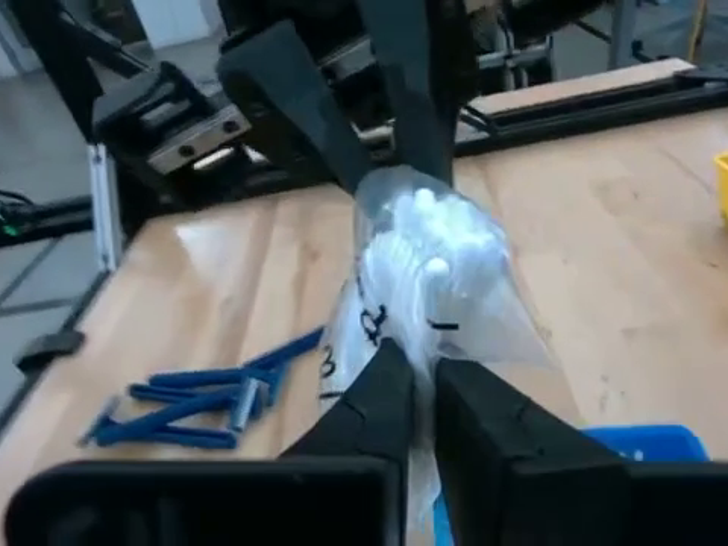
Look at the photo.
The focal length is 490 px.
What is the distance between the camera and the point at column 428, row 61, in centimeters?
13.9 centimetres
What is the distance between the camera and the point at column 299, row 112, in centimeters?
15.0 centimetres
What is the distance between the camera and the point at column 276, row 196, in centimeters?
60.5 centimetres
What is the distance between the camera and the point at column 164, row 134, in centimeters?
18.3 centimetres
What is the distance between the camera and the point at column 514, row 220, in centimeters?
45.7 centimetres
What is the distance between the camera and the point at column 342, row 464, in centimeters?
3.5 centimetres
